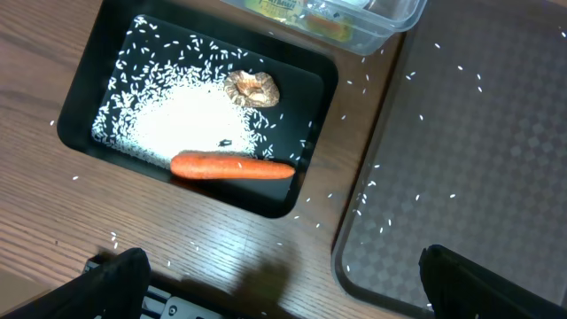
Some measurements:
Is 14 inches more than the distance from the fingertips to the carrot near (x=193, y=165)? Yes or no? yes
What's the planar correction from the current tool axis to the black tray near (x=302, y=70)? Reply in plain English. Depth aside, aligning with the black tray near (x=302, y=70) needs a move of 0.8 inches right and 0.6 inches up.
Along the approach vector, what's the offset from the TCP to the black tray near (x=302, y=70)? Reply in plain English. Along where the gripper points, the separation between its tips and the black tray near (x=302, y=70) is 11.5 inches.
